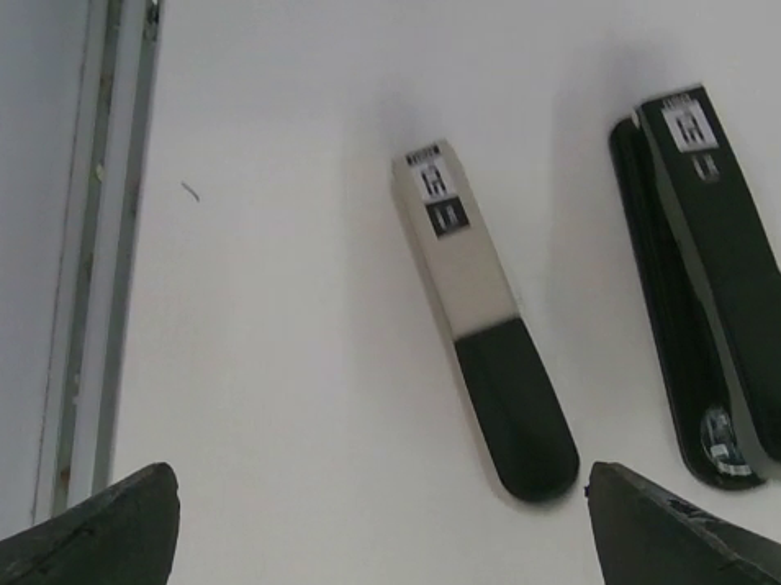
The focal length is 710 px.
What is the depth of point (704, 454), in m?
0.28
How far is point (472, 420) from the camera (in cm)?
30.1
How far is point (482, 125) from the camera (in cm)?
30.2
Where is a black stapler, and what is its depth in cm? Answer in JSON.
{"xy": [760, 418], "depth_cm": 22.2}
